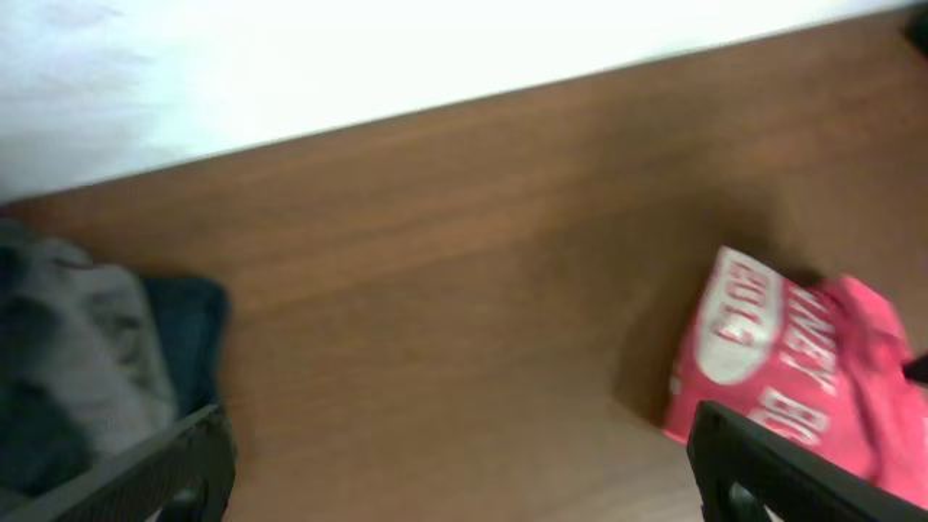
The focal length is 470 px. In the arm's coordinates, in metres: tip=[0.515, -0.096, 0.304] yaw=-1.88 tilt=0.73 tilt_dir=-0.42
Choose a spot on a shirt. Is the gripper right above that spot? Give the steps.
Shirt: pixel (798, 364)
Going straight down, the gripper lands at: (425, 400)
Error right in the image ≈ 0.290 m
Error up in the image ≈ 0.029 m
Image right, in the arm's axes = (cos(yaw), sin(yaw)) = (cos(-1.88), sin(-1.88)) = (-0.304, -0.953)
Image up, in the arm's axes = (-sin(yaw), cos(yaw)) = (0.953, -0.304)
Move = error right * image right + error up * image up = 0.290 * (-0.304, -0.953) + 0.029 * (0.953, -0.304) = (-0.061, -0.285) m
Goal = tip + move = (0.515, -0.096) + (-0.061, -0.285) = (0.454, -0.381) m
Length of the move = sqrt((-0.061)^2 + (-0.285)^2) = 0.291 m
Lined up (within 0.02 m)? 0.291 >= 0.02, so no
